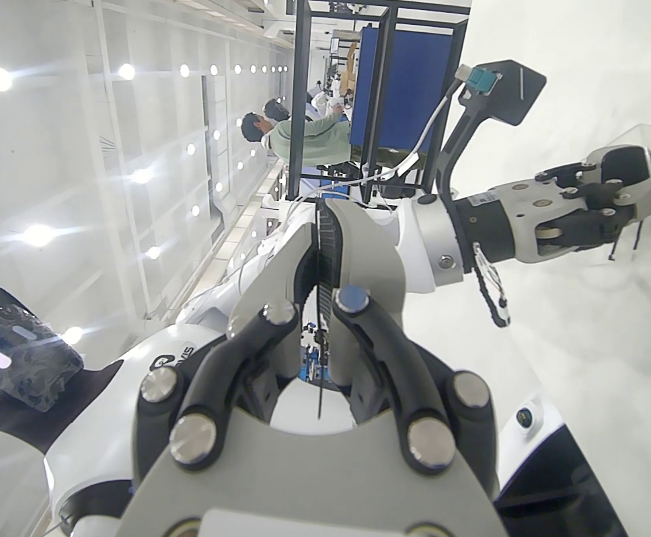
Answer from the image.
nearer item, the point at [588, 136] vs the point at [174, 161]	the point at [588, 136]
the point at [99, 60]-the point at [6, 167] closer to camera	the point at [6, 167]
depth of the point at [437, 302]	7.8 ft
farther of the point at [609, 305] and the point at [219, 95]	the point at [219, 95]
